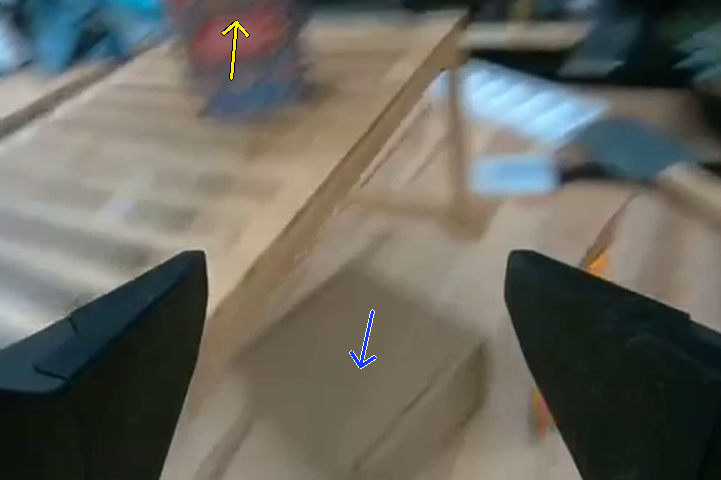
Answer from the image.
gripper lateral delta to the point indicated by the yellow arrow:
4.3 cm left
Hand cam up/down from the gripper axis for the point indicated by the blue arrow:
down
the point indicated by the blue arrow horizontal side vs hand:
right
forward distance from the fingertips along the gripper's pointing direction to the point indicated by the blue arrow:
15.1 cm
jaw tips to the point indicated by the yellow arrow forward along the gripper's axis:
19.1 cm
